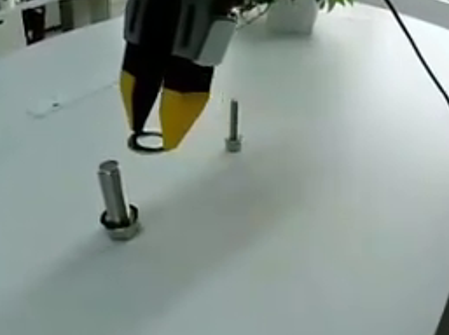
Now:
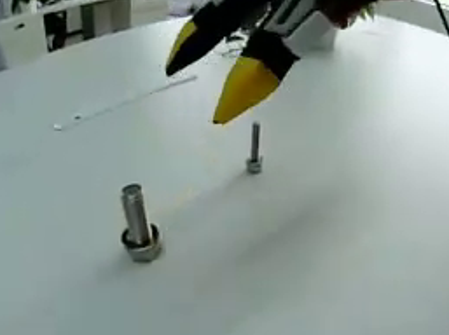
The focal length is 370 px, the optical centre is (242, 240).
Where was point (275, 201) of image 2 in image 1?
[255, 182]
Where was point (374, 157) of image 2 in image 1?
[354, 138]
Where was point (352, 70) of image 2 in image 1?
[330, 54]
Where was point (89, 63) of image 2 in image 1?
[67, 53]
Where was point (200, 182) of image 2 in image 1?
[179, 165]
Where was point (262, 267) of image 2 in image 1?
[244, 247]
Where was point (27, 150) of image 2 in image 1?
[5, 141]
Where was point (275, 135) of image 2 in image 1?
[252, 114]
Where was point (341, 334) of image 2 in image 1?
[326, 312]
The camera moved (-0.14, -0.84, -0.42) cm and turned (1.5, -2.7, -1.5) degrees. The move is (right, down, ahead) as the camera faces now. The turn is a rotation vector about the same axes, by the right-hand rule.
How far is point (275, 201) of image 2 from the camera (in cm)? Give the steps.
In image 1: (255, 182)
Lens distortion: small
Without the rotation = (255, 182) rotated by (-1.5, 2.7, 1.5) degrees = (274, 192)
Parallax in y = 192 - 201 = -9 px, too small to triangulate
Depth ≈ 37.6 cm
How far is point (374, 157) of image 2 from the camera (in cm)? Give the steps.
In image 1: (354, 138)
Lens distortion: too large to triangulate
Depth ≈ 45.6 cm
